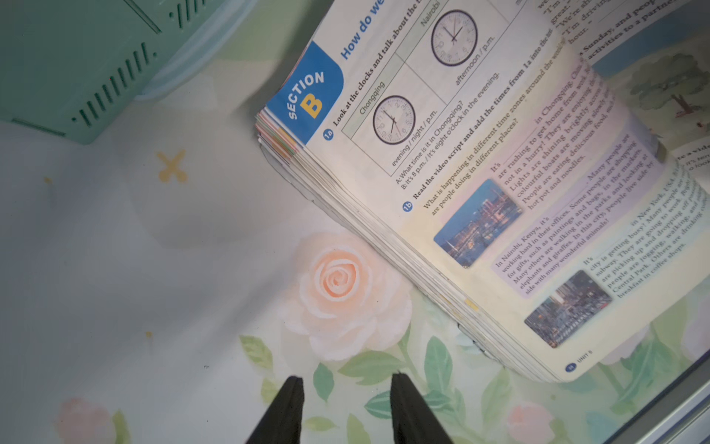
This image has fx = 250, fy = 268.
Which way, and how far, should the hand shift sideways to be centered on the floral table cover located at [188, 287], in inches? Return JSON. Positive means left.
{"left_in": 4.5}

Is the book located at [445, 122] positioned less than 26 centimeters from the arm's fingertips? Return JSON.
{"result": true}

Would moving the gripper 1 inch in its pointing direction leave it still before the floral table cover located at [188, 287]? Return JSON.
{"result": true}

